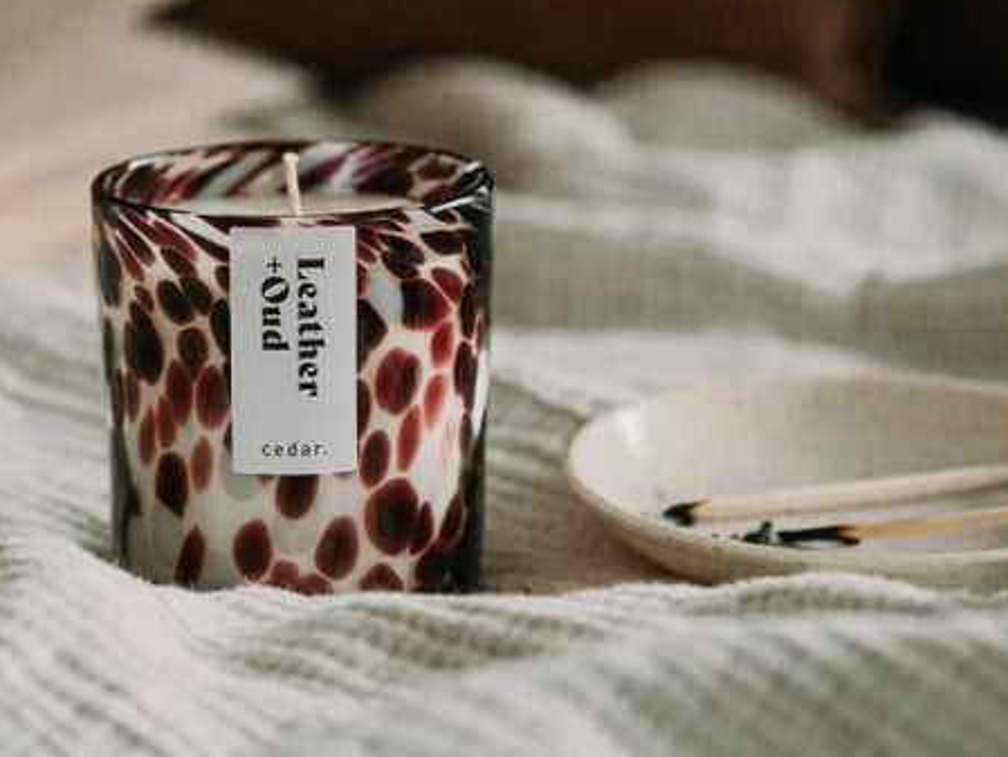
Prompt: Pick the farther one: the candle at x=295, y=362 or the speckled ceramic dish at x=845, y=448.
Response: the speckled ceramic dish

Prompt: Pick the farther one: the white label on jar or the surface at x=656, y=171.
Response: the surface at x=656, y=171

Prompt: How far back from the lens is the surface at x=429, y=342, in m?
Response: around 0.587 m

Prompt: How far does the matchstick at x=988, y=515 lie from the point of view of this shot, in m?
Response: around 0.598 m

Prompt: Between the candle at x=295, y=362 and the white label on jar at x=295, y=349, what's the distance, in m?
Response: around 0.003 m

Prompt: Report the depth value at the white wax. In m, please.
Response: around 0.631 m

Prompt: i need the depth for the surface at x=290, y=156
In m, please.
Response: around 0.614 m

